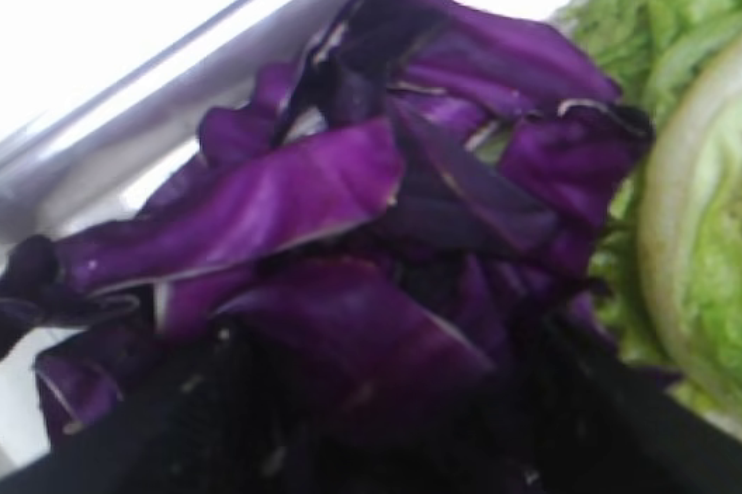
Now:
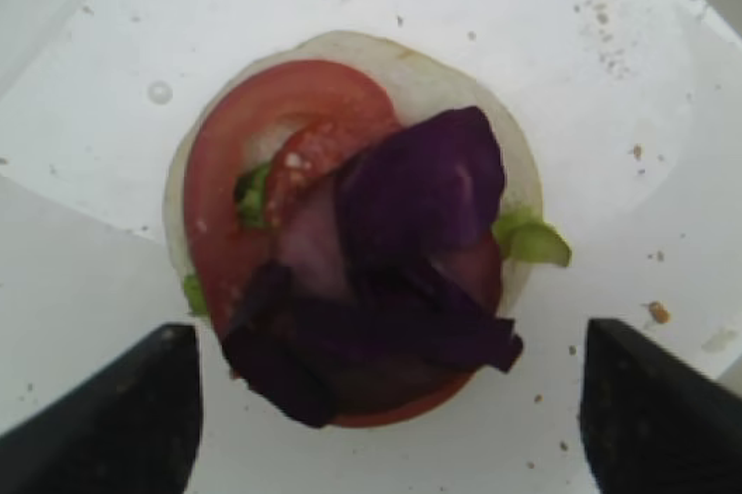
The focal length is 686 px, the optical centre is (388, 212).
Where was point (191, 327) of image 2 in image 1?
on the gripper
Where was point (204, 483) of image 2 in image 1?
out of view
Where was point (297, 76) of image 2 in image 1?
out of view
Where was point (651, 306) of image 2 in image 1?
out of view
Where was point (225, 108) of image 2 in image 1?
out of view
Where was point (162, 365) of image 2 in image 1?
on the gripper
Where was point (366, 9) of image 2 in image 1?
out of view
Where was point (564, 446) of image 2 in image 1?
out of view
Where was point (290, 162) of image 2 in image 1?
out of view
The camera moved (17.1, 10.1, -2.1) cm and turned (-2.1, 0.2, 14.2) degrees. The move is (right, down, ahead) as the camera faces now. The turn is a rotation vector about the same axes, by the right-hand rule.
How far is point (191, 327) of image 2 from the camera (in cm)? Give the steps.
Same point in image 1: it moves with the camera, so can't triangulate
Depth: about 11.7 cm
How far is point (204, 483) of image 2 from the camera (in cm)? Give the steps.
Same point in image 1: out of view, so can't triangulate
Depth: about 20.0 cm
